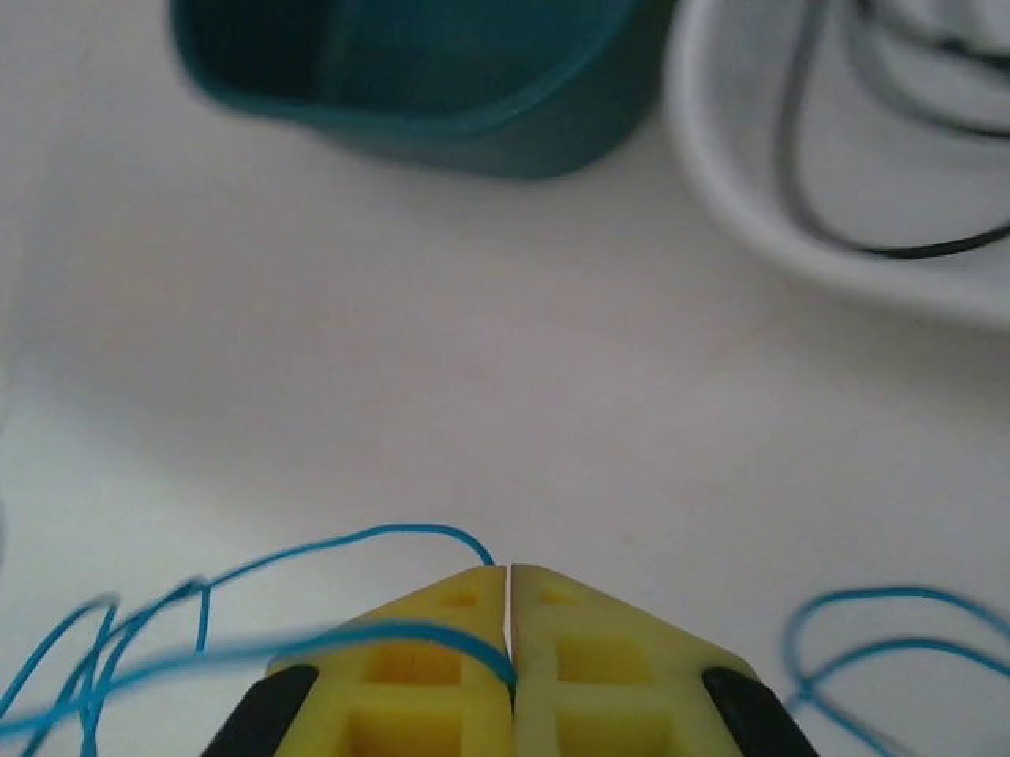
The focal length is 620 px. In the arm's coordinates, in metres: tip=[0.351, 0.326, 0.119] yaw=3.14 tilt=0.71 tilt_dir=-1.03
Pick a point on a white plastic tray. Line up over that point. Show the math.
White plastic tray: pixel (892, 182)
Going straight down, the gripper lands at: (647, 529)
Error right in the picture ≈ 0.069 m
Error up in the picture ≈ 0.095 m
Picture right, in the arm's axes = (cos(yaw), sin(yaw)) = (cos(3.14), sin(3.14)) = (-1.000, 0.002)
Picture up, in the arm's axes = (-sin(yaw), cos(yaw)) = (-0.002, -1.000)
Move = error right × picture right + error up × picture up = 0.069 × (-1.000, 0.002) + 0.095 × (-0.002, -1.000) = (-0.069, -0.095) m
Goal = tip + move = (0.351, 0.326) + (-0.069, -0.095) = (0.282, 0.231) m
Length of the move = √((-0.069)² + (-0.095)²) = 0.117 m
Lined up already (within 0.02 m)? 0.117 ≥ 0.02, so no
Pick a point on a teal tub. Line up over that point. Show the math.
Teal tub: pixel (404, 90)
Going straight down, the gripper lands at: (647, 529)
Error right in the picture ≈ -0.087 m
Error up in the picture ≈ 0.160 m
Picture right, in the arm's axes = (cos(yaw), sin(yaw)) = (cos(3.14), sin(3.14)) = (-1.000, 0.002)
Picture up, in the arm's axes = (-sin(yaw), cos(yaw)) = (-0.002, -1.000)
Move = error right × picture right + error up × picture up = -0.087 × (-1.000, 0.002) + 0.160 × (-0.002, -1.000) = (0.087, -0.160) m
Goal = tip + move = (0.351, 0.326) + (0.087, -0.160) = (0.438, 0.166) m
Length of the move = √(0.087² + (-0.160)²) = 0.182 m
Lined up already (within 0.02 m)? 0.182 ≥ 0.02, so no
